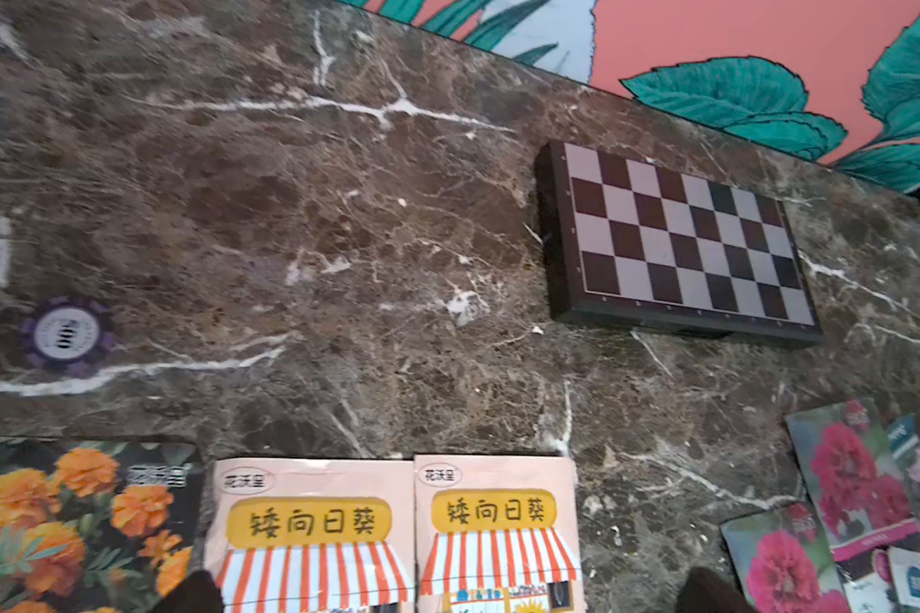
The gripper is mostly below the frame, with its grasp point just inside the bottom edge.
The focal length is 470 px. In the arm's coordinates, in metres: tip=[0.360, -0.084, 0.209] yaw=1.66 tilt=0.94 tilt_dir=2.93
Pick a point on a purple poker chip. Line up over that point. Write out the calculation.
Purple poker chip: at (68, 335)
Going straight down, the gripper lands at: (318, 565)
Error right in the image ≈ -0.139 m
Error up in the image ≈ 0.105 m
Image right, in the arm's axes = (cos(yaw), sin(yaw)) = (cos(1.66), sin(1.66)) = (-0.089, 0.996)
Image up, in the arm's axes = (-sin(yaw), cos(yaw)) = (-0.996, -0.089)
Move = error right × image right + error up × image up = -0.139 × (-0.089, 0.996) + 0.105 × (-0.996, -0.089) = (-0.092, -0.148) m
Target = tip + move = (0.360, -0.084) + (-0.092, -0.148) = (0.268, -0.232) m
Distance to move = √((-0.092)² + (-0.148)²) = 0.174 m
Lined up already (within 0.02 m)? 0.174 ≥ 0.02, so no
